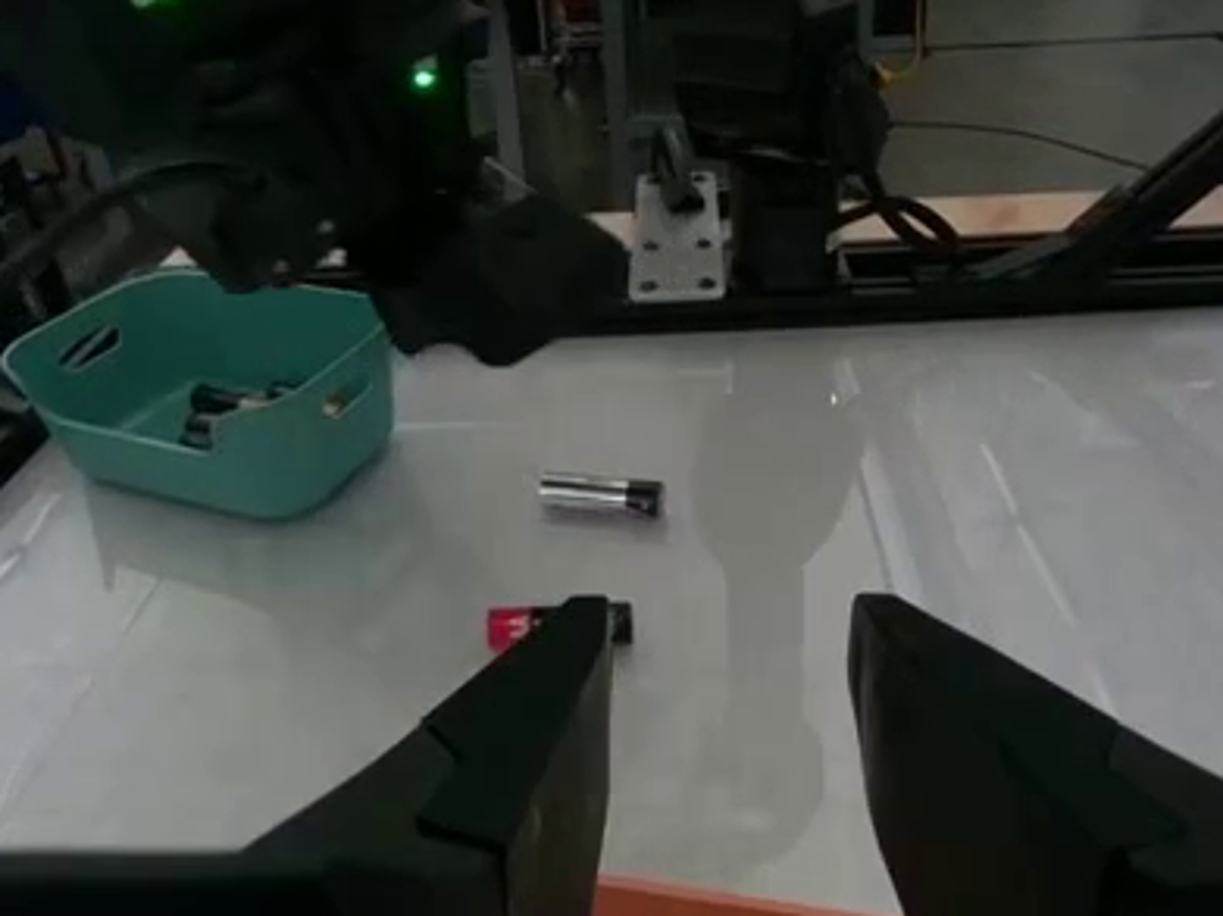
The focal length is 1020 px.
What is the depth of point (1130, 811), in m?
0.06
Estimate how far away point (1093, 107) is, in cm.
324.3
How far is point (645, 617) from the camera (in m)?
0.35
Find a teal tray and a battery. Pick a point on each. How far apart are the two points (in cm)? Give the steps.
Teal tray: pixel (167, 332), depth ≈ 49.4 cm
Battery: pixel (570, 489), depth ≈ 40.5 cm
Offset across the image ≈ 21.6 cm
Depth offset = 49.4 − 40.5 = 8.9 cm
Distance = √(offset across the image² + depth offset²) = √(21.6² + 8.9²) = 23.4 cm
